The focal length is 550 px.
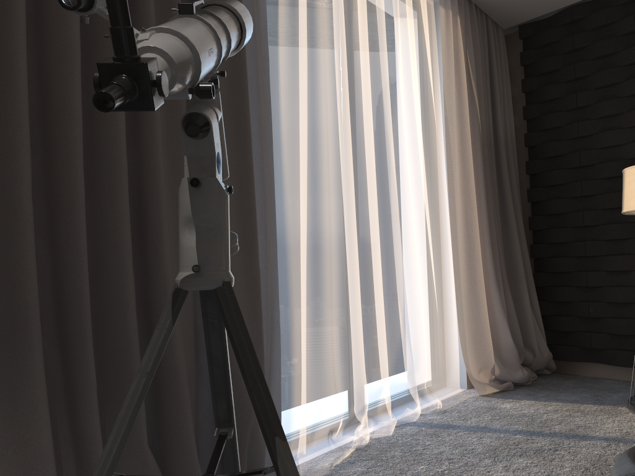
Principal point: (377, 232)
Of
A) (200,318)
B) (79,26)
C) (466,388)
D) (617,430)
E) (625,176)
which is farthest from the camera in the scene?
(466,388)

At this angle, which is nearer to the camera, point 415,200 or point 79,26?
point 79,26

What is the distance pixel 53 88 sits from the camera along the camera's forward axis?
1350 mm

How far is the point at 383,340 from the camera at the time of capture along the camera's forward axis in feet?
8.18

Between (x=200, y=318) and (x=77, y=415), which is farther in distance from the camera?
(x=200, y=318)

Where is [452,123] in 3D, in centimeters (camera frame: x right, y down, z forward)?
(45, -65, 325)

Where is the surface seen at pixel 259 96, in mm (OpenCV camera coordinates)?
(-413, -476, 1913)

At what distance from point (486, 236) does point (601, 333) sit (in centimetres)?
102

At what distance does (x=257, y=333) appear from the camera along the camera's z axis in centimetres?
169

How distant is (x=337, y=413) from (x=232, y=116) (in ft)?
4.20

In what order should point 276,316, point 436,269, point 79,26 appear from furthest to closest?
point 436,269 → point 276,316 → point 79,26

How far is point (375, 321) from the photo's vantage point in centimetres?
248

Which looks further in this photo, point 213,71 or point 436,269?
point 436,269

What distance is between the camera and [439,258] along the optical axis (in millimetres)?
3121

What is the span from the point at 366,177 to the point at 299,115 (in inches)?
18.8

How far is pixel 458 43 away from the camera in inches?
133

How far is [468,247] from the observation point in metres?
3.28

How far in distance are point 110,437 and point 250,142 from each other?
1.09 metres

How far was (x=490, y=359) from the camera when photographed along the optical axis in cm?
327

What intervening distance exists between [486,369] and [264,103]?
2127 millimetres

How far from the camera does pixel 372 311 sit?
248cm

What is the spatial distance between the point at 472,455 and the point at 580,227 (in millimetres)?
1986

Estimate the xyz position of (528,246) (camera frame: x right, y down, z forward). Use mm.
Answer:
(1095, 105, 3967)
